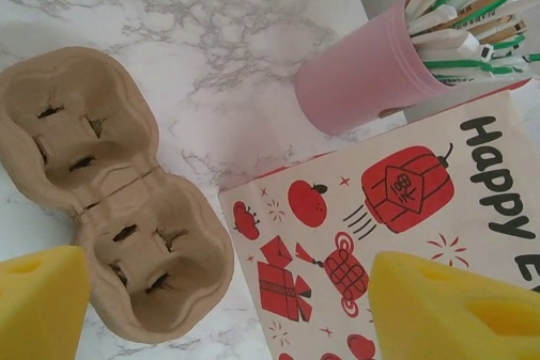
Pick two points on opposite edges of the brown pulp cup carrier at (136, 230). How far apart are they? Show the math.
Real size ≈ 21.2 cm
Edge pixels: (28, 60), (195, 324)
Apparent size = √((195 − 28)² + (324 − 60)²) = 312 px
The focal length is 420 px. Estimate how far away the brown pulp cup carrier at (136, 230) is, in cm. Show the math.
Depth = focal length × real size / apparent size = 420 × 21.2 / 312 = 28.5 cm
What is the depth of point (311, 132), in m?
0.52
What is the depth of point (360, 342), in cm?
30.6
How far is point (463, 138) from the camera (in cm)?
22.7
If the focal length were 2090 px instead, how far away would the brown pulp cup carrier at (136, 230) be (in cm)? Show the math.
Depth = focal length × real size / apparent size = 2090 × 21.2 / 312 = 142.0 cm
